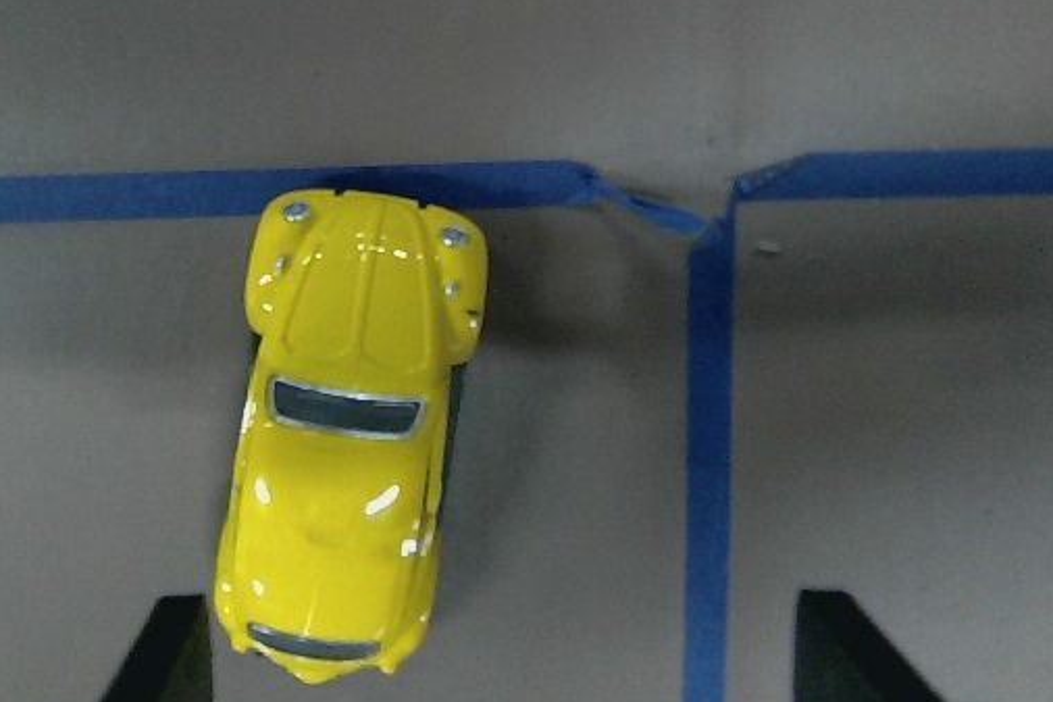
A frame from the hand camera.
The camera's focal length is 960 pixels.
* **width of the small toy beetle car:** 1.6 inches.
* **the small toy beetle car overall length:** 4.0 inches.
